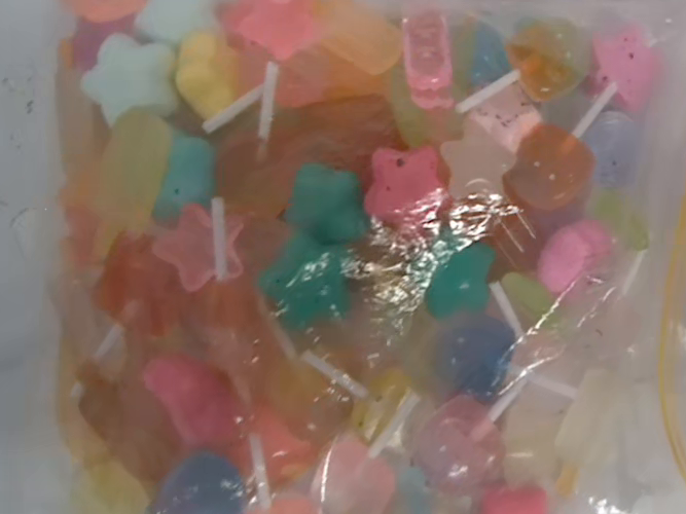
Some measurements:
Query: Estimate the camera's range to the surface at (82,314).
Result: 20.3 cm
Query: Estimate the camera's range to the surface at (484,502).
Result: 18.5 cm
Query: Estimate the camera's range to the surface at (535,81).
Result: 19.7 cm
